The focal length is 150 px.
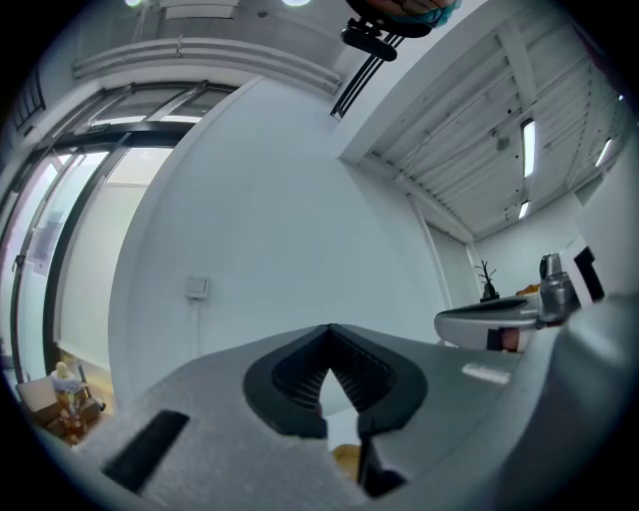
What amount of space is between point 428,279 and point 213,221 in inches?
65.22

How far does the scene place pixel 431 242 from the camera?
1.503 m

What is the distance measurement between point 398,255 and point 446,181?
1851 mm

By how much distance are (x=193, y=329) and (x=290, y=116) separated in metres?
1.927

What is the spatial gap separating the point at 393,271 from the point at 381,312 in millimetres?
327

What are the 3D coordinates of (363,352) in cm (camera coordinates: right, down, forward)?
(2.1, 5.2, 6.8)

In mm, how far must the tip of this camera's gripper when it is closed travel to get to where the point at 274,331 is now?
523

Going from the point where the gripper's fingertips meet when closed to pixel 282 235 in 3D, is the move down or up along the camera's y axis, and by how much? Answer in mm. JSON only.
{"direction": "up", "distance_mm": 132}

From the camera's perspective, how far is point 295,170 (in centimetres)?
93.5

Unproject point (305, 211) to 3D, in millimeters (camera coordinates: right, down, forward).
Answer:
(-102, -228, 833)

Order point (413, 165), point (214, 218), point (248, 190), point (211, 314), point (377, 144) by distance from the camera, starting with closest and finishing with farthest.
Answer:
1. point (211, 314)
2. point (214, 218)
3. point (248, 190)
4. point (377, 144)
5. point (413, 165)

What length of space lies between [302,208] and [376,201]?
2.580 ft

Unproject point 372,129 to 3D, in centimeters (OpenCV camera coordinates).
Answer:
(41.0, -101.0, 101.4)

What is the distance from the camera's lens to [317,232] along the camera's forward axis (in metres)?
0.814

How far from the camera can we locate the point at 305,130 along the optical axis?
1.254 m

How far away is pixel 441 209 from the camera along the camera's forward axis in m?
2.164

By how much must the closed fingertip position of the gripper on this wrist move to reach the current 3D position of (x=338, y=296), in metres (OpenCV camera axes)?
(0.070, 0.170, 0.611)

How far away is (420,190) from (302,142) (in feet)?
5.770

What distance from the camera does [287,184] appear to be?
2.789ft

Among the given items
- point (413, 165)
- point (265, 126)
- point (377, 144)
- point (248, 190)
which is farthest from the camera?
point (413, 165)

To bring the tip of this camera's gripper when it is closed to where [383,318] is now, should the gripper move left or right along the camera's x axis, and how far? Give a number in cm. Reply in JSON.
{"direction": "right", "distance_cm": 34.4}

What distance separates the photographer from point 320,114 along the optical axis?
5.527 ft

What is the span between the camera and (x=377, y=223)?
1.145 meters

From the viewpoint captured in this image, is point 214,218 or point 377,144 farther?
point 377,144

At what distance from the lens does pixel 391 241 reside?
114.7cm

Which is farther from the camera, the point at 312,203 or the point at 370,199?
the point at 370,199
